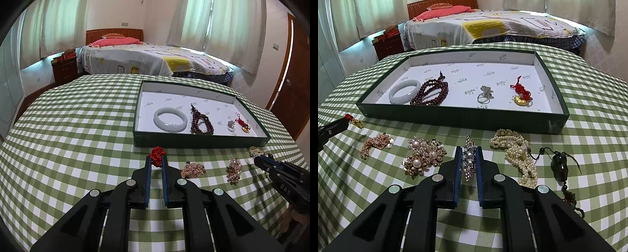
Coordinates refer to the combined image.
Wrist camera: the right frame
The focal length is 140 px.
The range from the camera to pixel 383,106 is 174 millimetres.
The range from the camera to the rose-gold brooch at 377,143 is 163 millimetres.
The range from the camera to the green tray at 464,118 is 164 millimetres.
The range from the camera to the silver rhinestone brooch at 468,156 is 125 millimetres.
